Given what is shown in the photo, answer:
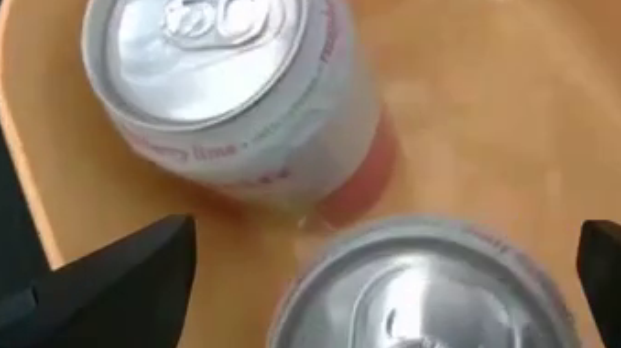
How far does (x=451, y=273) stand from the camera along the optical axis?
0.110 meters

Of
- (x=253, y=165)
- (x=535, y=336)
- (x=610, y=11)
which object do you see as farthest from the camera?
(x=610, y=11)

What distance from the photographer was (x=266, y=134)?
133mm

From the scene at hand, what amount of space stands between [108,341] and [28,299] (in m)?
0.011

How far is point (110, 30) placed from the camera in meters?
0.131

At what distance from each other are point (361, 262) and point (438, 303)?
0.63 inches

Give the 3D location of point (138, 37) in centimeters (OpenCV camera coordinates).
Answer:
(-3.7, -3.0, 13.0)

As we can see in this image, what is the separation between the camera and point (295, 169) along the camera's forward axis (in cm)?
15.0

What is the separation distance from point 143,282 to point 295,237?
0.144 meters

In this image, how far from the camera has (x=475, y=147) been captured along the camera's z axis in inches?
8.93

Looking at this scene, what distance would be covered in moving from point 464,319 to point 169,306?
5.2 cm

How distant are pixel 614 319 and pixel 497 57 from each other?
0.513ft

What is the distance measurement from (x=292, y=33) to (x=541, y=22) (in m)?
0.144

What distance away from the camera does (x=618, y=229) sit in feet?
0.319

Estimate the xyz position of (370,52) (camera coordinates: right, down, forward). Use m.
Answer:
(0.025, -0.051, 0.243)

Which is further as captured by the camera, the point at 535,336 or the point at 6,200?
the point at 6,200

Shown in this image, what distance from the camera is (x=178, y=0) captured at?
0.127 metres

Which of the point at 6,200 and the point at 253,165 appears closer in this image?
the point at 253,165

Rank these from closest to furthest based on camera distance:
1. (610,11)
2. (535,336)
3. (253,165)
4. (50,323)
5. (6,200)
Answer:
(50,323)
(535,336)
(253,165)
(610,11)
(6,200)

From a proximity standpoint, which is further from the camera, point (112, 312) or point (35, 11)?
point (35, 11)

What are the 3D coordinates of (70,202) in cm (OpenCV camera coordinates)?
(-5.6, 0.7, 14.3)

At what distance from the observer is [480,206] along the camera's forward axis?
8.74 inches

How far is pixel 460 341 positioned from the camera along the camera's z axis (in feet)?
0.349
